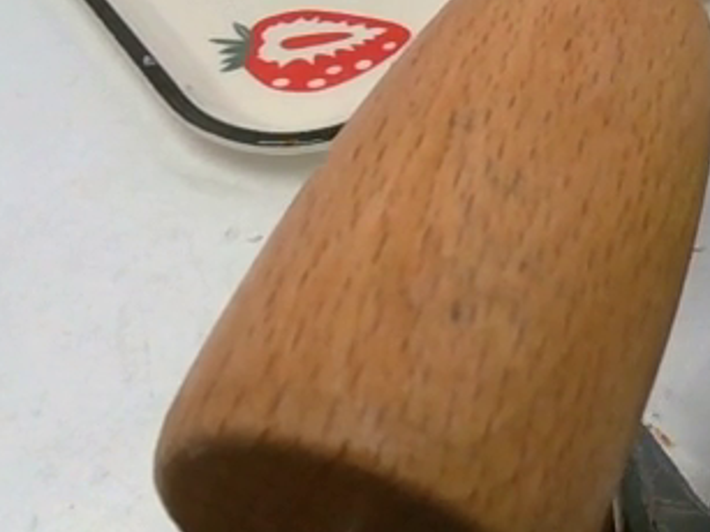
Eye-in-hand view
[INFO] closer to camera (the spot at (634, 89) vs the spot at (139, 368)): spot at (634, 89)
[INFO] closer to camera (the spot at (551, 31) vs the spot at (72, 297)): spot at (551, 31)
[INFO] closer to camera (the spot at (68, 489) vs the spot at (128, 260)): spot at (68, 489)
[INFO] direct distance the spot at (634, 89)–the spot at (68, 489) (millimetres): 226
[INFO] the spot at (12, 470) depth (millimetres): 281
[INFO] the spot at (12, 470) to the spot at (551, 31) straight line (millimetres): 232
